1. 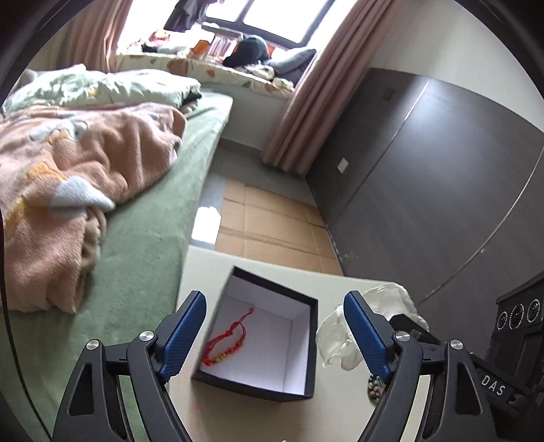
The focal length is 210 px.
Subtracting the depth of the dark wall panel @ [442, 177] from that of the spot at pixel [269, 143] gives 85.0 centimetres.
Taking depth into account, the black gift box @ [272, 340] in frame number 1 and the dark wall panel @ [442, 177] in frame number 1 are 87.1 centimetres apart.
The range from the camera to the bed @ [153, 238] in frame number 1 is 25.3 centimetres.
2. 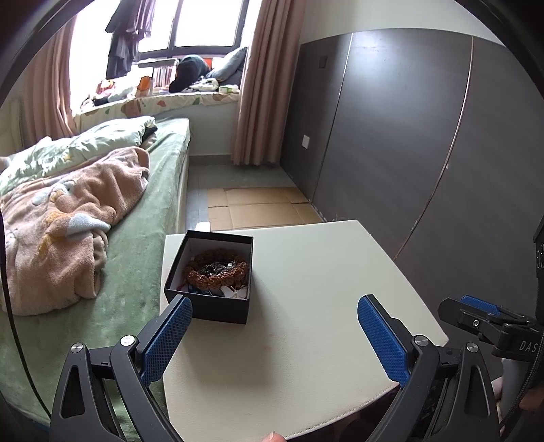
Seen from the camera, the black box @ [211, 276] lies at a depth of 26.4 centimetres.
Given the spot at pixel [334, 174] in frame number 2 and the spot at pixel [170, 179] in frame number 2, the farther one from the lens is the spot at pixel [334, 174] in frame number 2.
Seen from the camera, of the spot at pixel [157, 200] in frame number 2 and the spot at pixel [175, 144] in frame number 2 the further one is the spot at pixel [175, 144] in frame number 2.
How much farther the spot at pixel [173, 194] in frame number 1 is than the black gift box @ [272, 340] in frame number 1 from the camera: 10.8 centimetres.
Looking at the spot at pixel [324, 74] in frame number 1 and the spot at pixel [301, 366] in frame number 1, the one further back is the spot at pixel [324, 74] in frame number 1.
